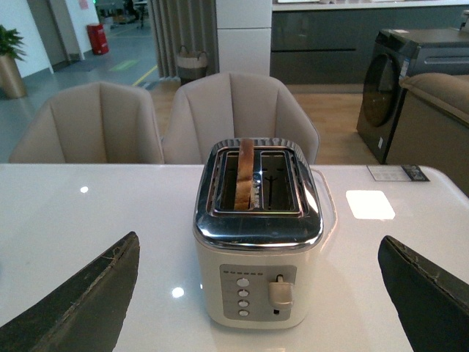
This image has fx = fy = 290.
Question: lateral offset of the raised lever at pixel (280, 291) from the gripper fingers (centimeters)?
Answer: To be in line with the raised lever at pixel (280, 291), the fingertips should slide 4.3 cm to the right.

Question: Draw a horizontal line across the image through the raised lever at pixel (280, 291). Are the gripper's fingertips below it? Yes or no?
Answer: No.

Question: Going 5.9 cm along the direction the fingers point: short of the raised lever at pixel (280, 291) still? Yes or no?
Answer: yes

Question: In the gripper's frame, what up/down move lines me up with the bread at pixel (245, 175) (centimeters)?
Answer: The gripper's vertical error to the bread at pixel (245, 175), expressed in its own frame, is 10.9 cm down.

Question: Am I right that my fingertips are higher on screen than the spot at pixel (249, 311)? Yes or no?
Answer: Yes.

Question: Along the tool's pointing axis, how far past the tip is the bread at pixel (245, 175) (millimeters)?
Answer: Along the gripper's pointing direction, the bread at pixel (245, 175) lies ahead of the fingertips by 243 mm.

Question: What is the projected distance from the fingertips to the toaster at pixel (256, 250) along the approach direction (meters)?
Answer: Measured along the approach axis, the fingertips are short of the toaster at pixel (256, 250) by 0.151 m.

